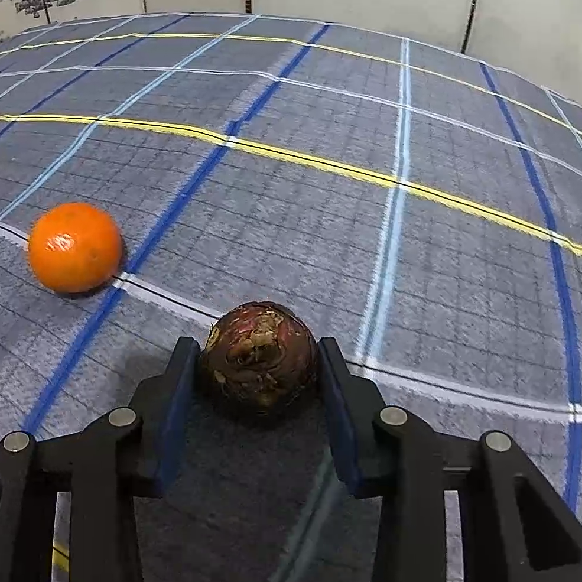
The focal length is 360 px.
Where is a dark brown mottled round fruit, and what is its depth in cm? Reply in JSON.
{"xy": [259, 355], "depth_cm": 10.0}
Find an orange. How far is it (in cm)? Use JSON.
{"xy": [75, 244], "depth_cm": 12.8}
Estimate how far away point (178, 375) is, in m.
0.094
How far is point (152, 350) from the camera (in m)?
0.129
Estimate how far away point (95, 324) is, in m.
0.135
